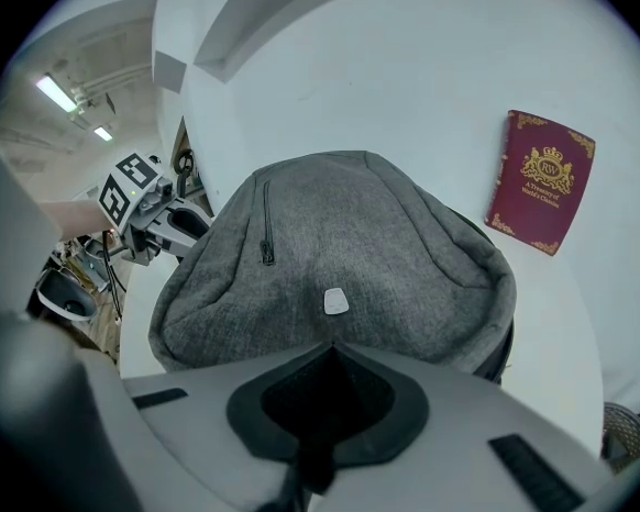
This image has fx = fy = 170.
Distance of the spot at <330, 233> from the lens, in millimetres? A rough figure will do. Digits only. -> 175
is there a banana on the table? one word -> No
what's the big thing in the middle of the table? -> It's a grey fabric backpack lying on the table.
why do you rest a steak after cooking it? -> Resting lets the juices redistribute so the meat stays moist when you cut it.
Give an estimate of the distance between the point seen at <335, 301> and the spot at <183, 249>. Answer in millimetres. A rough figure will do. Digits only. -> 214
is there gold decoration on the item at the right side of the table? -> Yes, gold crest and corners.
I want to know how far the point seen at <335, 301> is from the camera. Answer in millimetres. A rough figure will do. Digits only. -> 130
